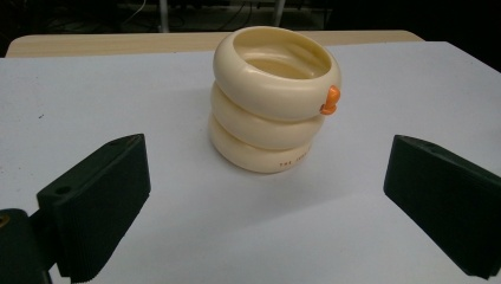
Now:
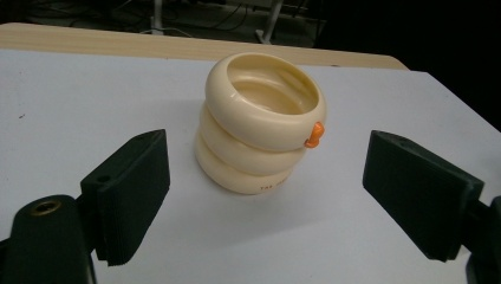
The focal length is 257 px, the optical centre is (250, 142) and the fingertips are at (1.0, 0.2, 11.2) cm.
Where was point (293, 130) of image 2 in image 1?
[307, 97]
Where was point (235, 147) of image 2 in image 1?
[250, 122]
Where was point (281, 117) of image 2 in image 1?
[293, 83]
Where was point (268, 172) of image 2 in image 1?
[286, 145]
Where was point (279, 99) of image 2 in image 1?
[290, 73]
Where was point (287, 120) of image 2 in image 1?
[299, 86]
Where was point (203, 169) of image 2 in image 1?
[220, 152]
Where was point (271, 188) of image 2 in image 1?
[291, 164]
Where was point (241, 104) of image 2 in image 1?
[250, 75]
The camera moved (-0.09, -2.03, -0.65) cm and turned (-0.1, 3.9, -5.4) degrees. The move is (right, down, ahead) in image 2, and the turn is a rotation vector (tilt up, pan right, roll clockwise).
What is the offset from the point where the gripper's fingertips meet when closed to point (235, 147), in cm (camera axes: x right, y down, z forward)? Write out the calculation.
Match in image 1: (250, 122)
Lens distortion: small
With the camera's turn undone = (250, 122) rotated by (0.1, -3.9, 5.4) degrees = (234, 121)
Parallax in y = 121 - 147 = -26 px
Pixels from centre = 121 - 142 = -21 px
Depth = (focal length · move down - pixels from centre · move ahead) / parallax = (257 · (-2.03) - (-21) · (-0.65)) / (-26) = (-521.71 - 13.65) / (-26) = -535.36 / (-26) = 20.6 cm
Right of the camera = (x - centre x) · depth / focal length = (235 - 250) · 20.6 / 257 = -1.2 cm
Down from the camera = (y - centre y) · depth / focal length = (147 - 142) · 20.6 / 257 = 0.4 cm
From the fingertips = (right, down, depth) - fingertips = (-1.2, 0.4, 20.6) - (1.0, 0.2, 11.2) = (-2.2, 0.2, 9.4) cm
If I closed now, would that point be between the fingertips? no
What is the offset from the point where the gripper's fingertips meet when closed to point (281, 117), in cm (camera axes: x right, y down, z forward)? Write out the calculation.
Match in image 1: (293, 83)
Lens distortion: small
With the camera's turn undone = (293, 83) rotated by (0.1, -3.9, 5.4) degrees = (281, 87)
Parallax in y = 87 - 117 = -30 px
Pixels from centre = 87 - 142 = -55 px
Depth = (focal length · move down - pixels from centre · move ahead) / parallax = (257 · (-2.03) - (-55) · (-0.65)) / (-30) = (-521.71 - 35.75) / (-30) = -557.46 / (-30) = 18.6 cm
Right of the camera = (x - centre x) · depth / focal length = (281 - 250) · 18.6 / 257 = 2.2 cm
Down from the camera = (y - centre y) · depth / focal length = (117 - 142) · 18.6 / 257 = -1.8 cm
From the fingertips = (right, down, depth) - fingertips = (2.2, -1.8, 18.6) - (1.0, 0.2, 11.2) = (1.2, -2.0, 7.4) cm
If I closed now, would that point be between the fingertips? no
